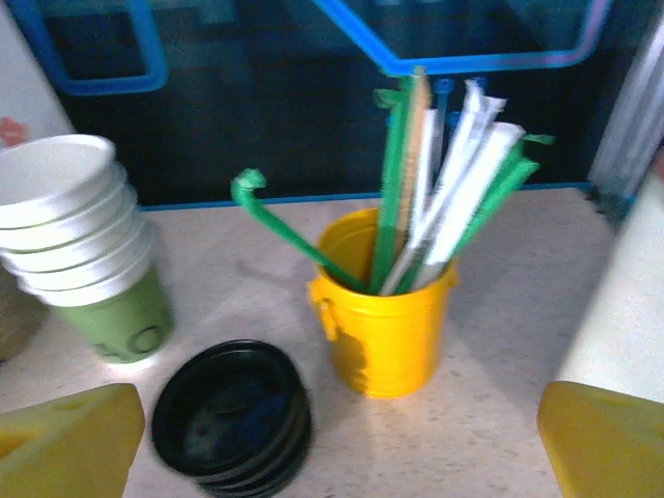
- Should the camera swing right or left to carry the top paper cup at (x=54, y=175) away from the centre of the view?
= right
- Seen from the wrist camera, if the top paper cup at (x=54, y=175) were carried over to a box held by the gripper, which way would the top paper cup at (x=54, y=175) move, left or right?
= right
